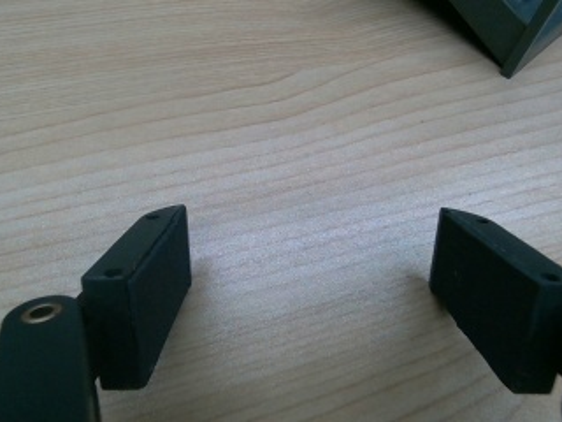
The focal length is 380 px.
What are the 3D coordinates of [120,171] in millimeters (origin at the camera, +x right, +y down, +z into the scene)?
(-54, -13, 126)

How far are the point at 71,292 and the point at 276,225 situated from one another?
62mm

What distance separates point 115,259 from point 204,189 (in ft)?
0.20

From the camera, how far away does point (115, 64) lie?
150mm

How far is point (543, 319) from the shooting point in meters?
0.06

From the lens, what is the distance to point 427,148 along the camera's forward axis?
135 millimetres

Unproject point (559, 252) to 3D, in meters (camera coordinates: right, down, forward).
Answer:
(0.085, 0.013, 0.117)

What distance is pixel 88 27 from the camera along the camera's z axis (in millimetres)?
161

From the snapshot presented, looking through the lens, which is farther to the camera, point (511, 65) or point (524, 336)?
point (511, 65)

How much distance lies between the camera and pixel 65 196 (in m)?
0.12

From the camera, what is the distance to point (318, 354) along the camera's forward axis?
0.331 feet

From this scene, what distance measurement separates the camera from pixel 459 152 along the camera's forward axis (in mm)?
134

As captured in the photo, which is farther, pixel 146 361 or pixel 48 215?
pixel 48 215

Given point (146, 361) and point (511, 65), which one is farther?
point (511, 65)

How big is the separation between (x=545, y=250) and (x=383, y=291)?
0.05 meters

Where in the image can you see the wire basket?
[518, 25]

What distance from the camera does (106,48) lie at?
0.15m
